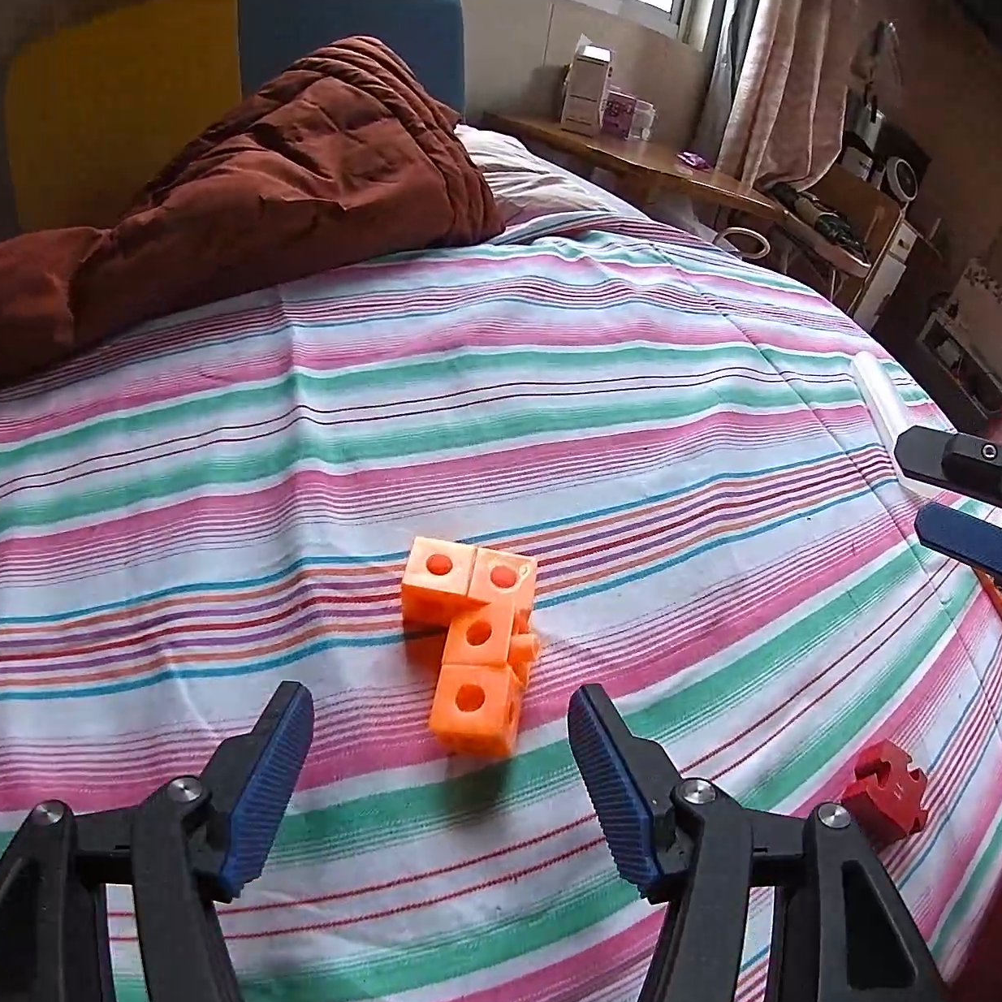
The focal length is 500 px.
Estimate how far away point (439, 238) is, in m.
0.307
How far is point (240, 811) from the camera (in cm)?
7.3
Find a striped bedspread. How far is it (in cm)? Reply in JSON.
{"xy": [93, 572], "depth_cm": 15.0}
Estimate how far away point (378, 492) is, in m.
0.183
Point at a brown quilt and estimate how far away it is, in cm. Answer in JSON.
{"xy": [342, 165], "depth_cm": 26.6}
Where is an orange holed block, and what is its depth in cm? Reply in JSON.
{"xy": [436, 579], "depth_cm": 14.5}
